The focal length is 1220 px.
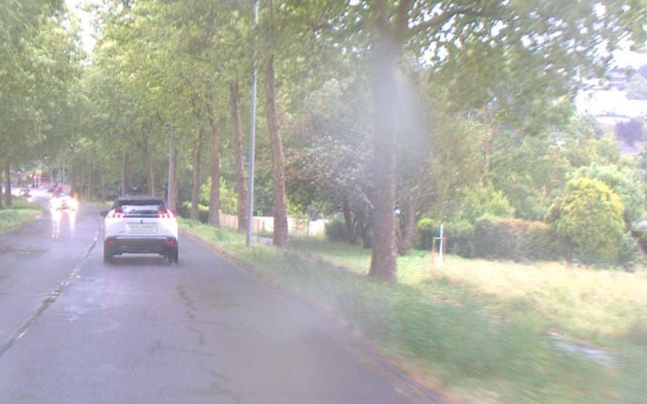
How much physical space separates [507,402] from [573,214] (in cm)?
4998

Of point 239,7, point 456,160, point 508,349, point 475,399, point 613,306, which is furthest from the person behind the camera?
point 456,160

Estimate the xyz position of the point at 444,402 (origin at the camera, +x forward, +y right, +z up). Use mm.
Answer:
(9769, 945, -1508)

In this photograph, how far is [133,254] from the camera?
27.5 meters

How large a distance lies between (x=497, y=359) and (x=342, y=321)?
5.46 m

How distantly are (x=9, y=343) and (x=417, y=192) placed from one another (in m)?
49.6

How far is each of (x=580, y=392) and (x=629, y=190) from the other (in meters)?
60.8

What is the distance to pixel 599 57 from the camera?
1041 inches

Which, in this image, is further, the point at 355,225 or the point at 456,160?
the point at 355,225

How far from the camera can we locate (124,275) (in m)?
27.3

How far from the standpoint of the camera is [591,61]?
26359 millimetres

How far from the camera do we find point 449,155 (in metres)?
64.5

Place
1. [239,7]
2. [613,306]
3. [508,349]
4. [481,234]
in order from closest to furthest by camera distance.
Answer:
1. [508,349]
2. [239,7]
3. [613,306]
4. [481,234]

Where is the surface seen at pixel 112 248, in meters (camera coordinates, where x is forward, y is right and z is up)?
(27.39, -4.78, -1.01)

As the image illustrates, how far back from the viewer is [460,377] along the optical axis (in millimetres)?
10194

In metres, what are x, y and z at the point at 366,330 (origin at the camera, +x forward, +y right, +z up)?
(13.86, 0.48, -1.38)

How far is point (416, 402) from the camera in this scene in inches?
390

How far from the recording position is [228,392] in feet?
33.2

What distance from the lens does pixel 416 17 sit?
26070 mm

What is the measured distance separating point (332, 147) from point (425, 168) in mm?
7369

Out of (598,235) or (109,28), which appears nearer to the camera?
(109,28)

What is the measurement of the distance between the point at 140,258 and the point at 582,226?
34.1 metres

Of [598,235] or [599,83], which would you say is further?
[598,235]
